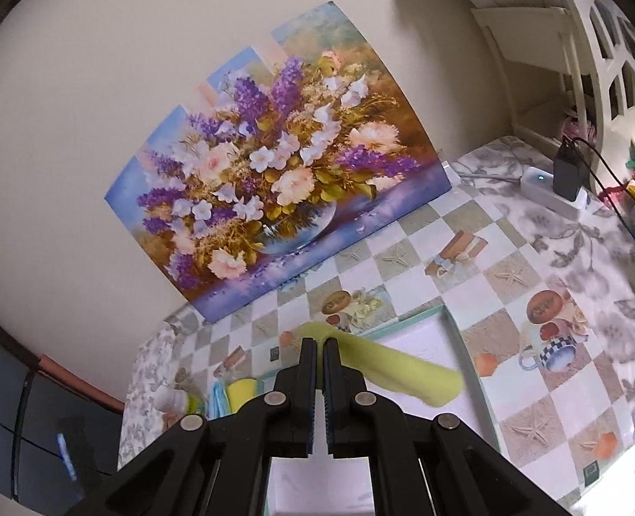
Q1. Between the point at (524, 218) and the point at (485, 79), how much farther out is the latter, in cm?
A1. Around 7.4 cm

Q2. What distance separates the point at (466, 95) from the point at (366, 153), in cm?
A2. Around 27.5 cm

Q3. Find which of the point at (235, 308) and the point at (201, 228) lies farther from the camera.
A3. The point at (235, 308)

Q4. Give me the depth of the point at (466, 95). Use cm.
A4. Around 41.1 cm

